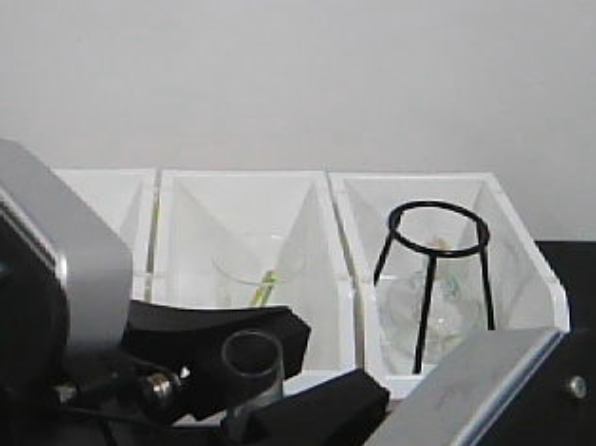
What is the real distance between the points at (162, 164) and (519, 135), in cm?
35.8
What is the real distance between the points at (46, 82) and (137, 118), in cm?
9.5
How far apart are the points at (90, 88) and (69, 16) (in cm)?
7.5
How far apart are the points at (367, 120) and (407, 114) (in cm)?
3.9
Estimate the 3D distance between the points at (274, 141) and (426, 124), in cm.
15.0
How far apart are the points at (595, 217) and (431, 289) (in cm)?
28.3
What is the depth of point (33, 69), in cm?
89.8
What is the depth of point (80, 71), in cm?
90.1
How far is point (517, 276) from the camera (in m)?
0.786
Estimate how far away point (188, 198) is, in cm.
87.9
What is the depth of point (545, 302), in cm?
72.2
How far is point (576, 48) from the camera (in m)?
0.899
